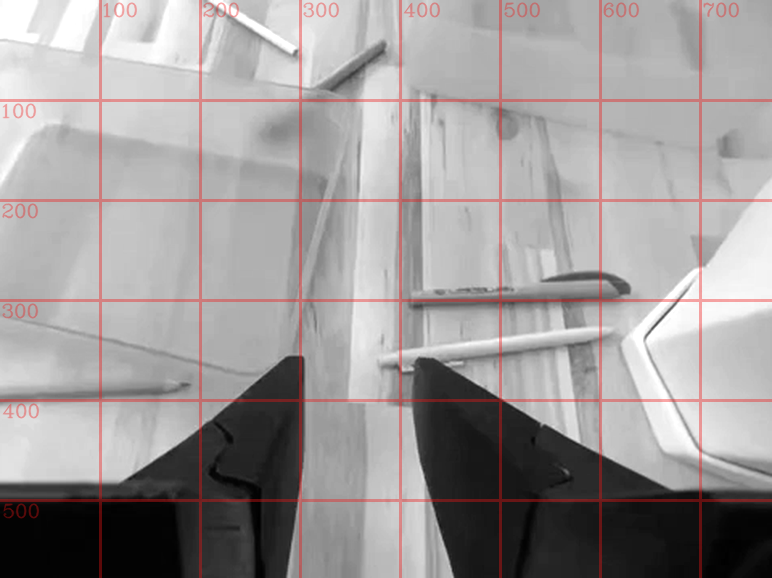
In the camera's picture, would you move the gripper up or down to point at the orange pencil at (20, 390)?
down
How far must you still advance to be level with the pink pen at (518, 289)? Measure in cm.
20.9
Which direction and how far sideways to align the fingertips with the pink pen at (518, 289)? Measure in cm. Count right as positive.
+11.2
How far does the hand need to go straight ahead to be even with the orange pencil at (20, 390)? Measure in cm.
16.9
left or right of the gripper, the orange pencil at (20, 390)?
left
